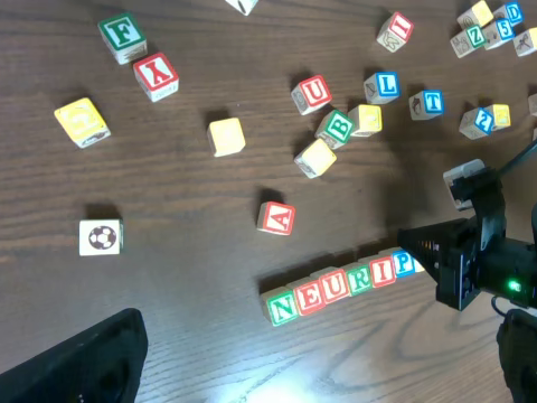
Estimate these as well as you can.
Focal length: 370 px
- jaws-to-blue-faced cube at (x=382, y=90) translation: right by 75 mm, up by 1 mm, forward by 380 mm
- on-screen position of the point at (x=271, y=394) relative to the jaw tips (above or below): below
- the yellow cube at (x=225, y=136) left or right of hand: left
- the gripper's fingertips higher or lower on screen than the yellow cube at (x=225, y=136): lower
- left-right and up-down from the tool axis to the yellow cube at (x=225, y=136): left by 94 mm, down by 28 mm
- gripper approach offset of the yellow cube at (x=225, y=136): 283 mm
